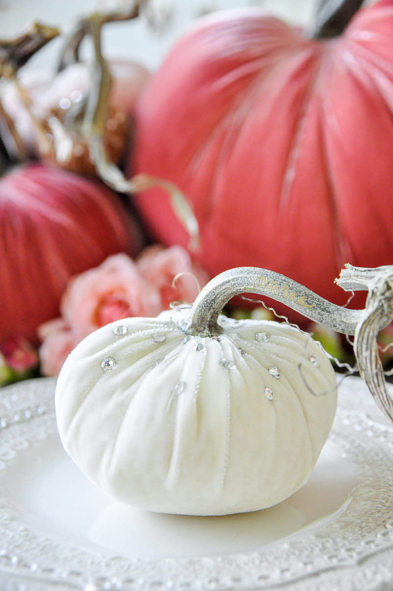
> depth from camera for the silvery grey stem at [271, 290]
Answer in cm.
29.2 centimetres
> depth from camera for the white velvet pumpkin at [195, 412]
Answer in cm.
29.0 centimetres
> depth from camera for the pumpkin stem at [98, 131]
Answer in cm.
44.9 centimetres
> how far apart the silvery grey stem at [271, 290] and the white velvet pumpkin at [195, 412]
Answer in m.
0.050 metres
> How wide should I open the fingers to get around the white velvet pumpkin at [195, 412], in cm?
9.7 centimetres
